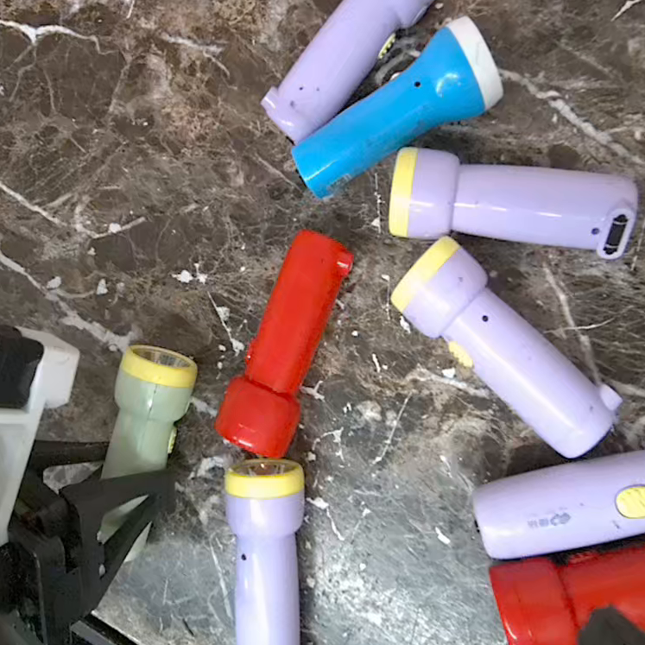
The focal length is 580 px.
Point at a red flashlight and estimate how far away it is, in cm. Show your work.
Location: (256, 424)
Edge pixels: (246, 450), (324, 236)
Size in the image = √((324 - 246)² + (450 - 236)²) = 228 px
Real size ≈ 11.9 cm
Depth = focal length × real size / size in the image = 580 × 11.9 / 228 = 30.3 cm
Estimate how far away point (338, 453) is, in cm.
34.8
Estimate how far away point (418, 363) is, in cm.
33.8
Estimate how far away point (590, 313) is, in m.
0.32
